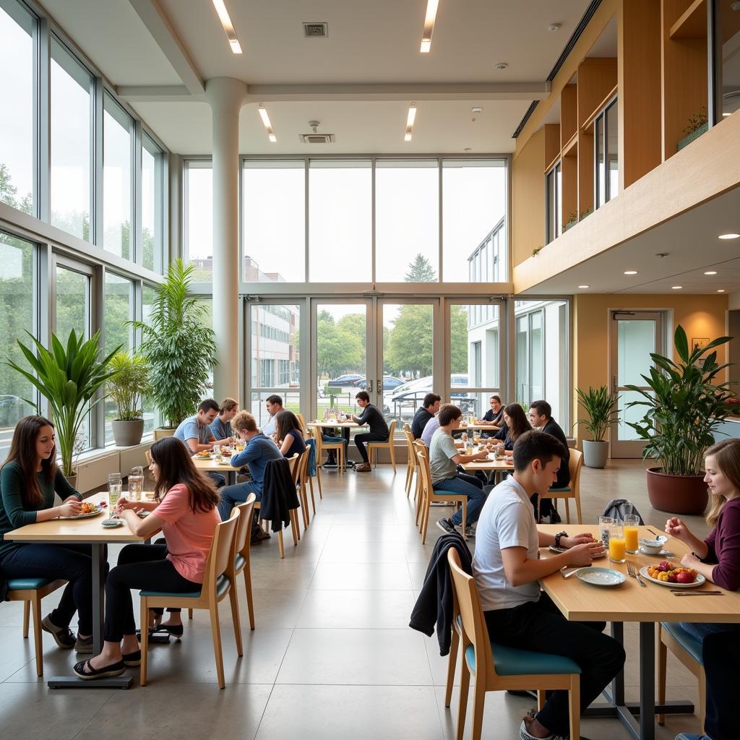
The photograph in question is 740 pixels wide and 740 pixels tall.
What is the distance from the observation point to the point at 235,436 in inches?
268

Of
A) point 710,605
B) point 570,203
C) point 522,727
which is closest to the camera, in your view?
point 710,605

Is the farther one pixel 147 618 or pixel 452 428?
pixel 452 428

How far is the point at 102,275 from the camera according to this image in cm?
766

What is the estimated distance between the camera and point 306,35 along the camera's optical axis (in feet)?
22.9

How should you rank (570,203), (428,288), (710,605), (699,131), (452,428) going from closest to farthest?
(710,605)
(699,131)
(452,428)
(570,203)
(428,288)

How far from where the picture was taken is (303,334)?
10.8m

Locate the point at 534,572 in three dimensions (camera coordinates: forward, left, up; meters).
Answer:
(2.33, -0.66, -0.81)

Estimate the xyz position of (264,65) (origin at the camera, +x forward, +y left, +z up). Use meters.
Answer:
(7.76, 1.40, 4.06)

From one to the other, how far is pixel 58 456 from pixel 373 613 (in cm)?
405

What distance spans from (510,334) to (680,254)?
4.33 meters

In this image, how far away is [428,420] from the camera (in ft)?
24.6

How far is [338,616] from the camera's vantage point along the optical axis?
3.78 meters

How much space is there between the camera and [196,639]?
3.43 meters

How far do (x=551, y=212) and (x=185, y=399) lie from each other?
6307 millimetres

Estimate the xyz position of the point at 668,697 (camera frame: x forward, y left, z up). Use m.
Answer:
(2.88, -1.47, -1.61)

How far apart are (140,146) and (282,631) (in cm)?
833

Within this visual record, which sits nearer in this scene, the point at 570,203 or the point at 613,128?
the point at 613,128

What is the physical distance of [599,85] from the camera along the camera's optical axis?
23.6 ft

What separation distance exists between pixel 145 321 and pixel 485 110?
634 cm

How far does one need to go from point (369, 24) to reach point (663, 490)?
629 cm

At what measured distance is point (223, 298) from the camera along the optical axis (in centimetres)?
873

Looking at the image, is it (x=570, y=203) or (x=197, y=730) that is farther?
(x=570, y=203)
